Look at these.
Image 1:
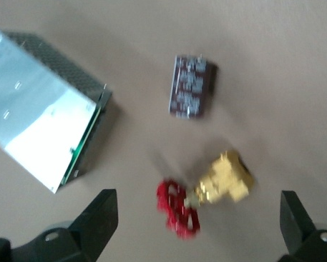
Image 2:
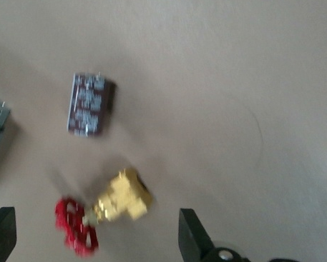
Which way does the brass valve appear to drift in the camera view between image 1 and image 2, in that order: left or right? left
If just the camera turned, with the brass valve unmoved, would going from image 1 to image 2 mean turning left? no
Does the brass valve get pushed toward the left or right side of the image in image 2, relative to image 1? left
